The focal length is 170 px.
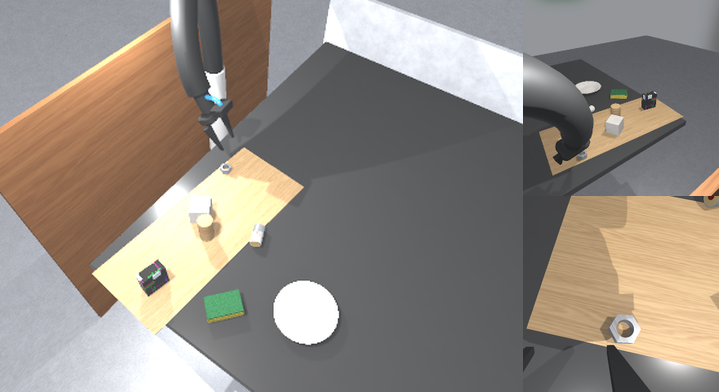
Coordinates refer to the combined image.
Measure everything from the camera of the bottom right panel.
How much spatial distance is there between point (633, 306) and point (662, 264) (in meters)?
0.079

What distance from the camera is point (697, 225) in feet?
0.952

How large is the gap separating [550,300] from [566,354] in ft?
0.235

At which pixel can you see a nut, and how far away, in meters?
(631, 325), 0.205 meters

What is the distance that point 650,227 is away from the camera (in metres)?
0.273

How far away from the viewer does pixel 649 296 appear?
23.5 centimetres

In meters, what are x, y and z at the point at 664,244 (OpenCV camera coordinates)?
(0.063, -0.074, 0.268)

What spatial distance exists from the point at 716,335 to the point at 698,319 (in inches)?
1.12

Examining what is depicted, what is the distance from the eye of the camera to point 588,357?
19.5 centimetres

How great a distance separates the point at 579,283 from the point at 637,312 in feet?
0.279

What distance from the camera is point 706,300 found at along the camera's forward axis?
0.816 feet

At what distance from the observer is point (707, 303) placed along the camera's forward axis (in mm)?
247

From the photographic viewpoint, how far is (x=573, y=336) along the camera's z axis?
198 millimetres

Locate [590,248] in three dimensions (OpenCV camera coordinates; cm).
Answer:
(-4.5, -6.5, 24.2)

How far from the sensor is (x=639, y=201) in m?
0.287
